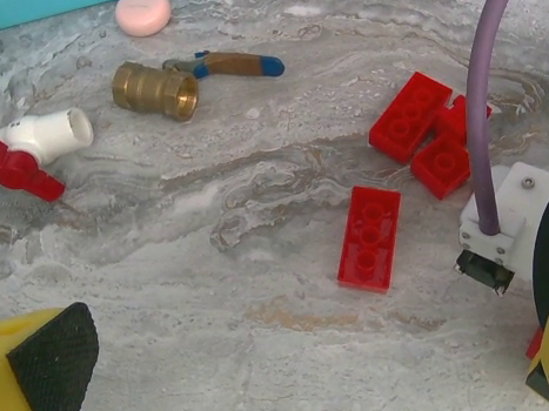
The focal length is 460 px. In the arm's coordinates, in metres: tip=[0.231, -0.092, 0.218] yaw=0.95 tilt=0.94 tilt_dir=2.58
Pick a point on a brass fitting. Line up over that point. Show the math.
Brass fitting: pixel (155, 89)
Going straight down, the gripper lands at: (341, 382)
Error right in the image ≈ -0.134 m
Error up in the image ≈ 0.197 m
Image right, in the arm's axes = (cos(yaw), sin(yaw)) = (cos(0.95), sin(0.95)) = (0.582, 0.813)
Image up, in the arm's axes = (-sin(yaw), cos(yaw)) = (-0.813, 0.582)
Move = error right · image right + error up · image up = -0.134 · (0.582, 0.813) + 0.197 · (-0.813, 0.582) = (-0.238, 0.006) m
New position = tip + move = (0.231, -0.092) + (-0.238, 0.006) = (-0.007, -0.086) m
Length of the move = √((-0.238)² + 0.006²) = 0.238 m
Lined up to begin with (within 0.02 m)? 0.238 ≥ 0.02, so no
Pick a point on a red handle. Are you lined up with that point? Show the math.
Red handle: pixel (19, 169)
Going straight down, the gripper lands at: (341, 382)
Error right in the image ≈ -0.216 m
Error up in the image ≈ 0.128 m
Image right, in the arm's axes = (cos(yaw), sin(yaw)) = (cos(0.95), sin(0.95)) = (0.582, 0.813)
Image up, in the arm's axes = (-sin(yaw), cos(yaw)) = (-0.813, 0.582)
Move = error right · image right + error up · image up = -0.216 · (0.582, 0.813) + 0.128 · (-0.813, 0.582) = (-0.230, -0.101) m
New position = tip + move = (0.231, -0.092) + (-0.230, -0.101) = (0.001, -0.193) m
Length of the move = √((-0.230)² + (-0.101)²) = 0.251 m
Lined up (within 0.02 m)? 0.251 ≥ 0.02, so no
